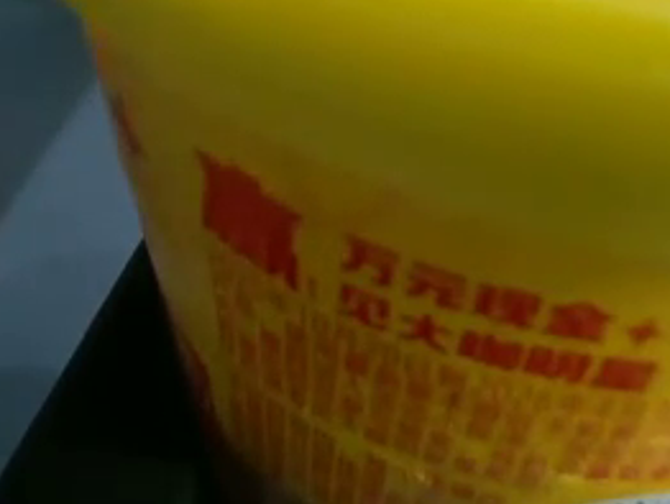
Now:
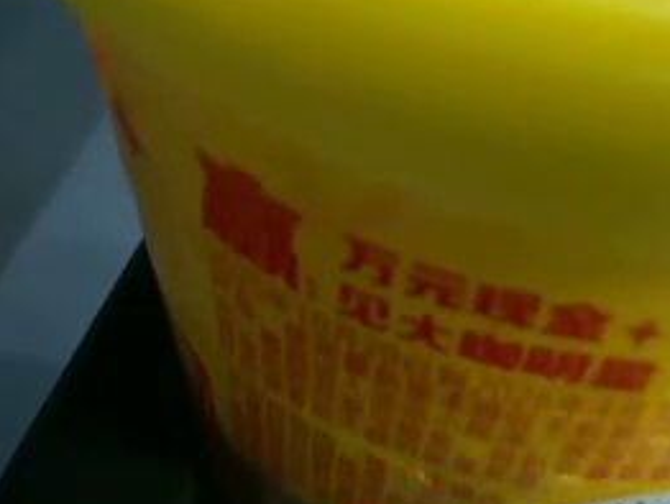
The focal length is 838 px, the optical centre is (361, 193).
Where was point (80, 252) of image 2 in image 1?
[50, 239]
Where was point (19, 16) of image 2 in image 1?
out of view
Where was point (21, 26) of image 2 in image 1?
out of view
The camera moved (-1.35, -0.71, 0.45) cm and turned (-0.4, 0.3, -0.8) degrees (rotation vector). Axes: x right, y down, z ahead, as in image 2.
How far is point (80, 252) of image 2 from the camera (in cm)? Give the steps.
In image 1: (50, 239)
Lens distortion: small
Corrected for the turn = (50, 239) rotated by (0.4, -0.3, 0.8) degrees = (45, 229)
Disparity in x = 45 − 80 = -35 px
Pixels from centre = 45 − 361 = -316 px
Depth = (focal length × move right − pixels from centre × move ahead) / disparity = (838 × (-1.35) − (-316) × 0.45) / (-35) = (-1131.3 − (-142.2)) / (-35) = -989.1 / (-35) = 28.3 cm
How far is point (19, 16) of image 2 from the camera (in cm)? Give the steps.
In image 1: out of view, so can't triangulate
Estimated depth ≈ 33.9 cm
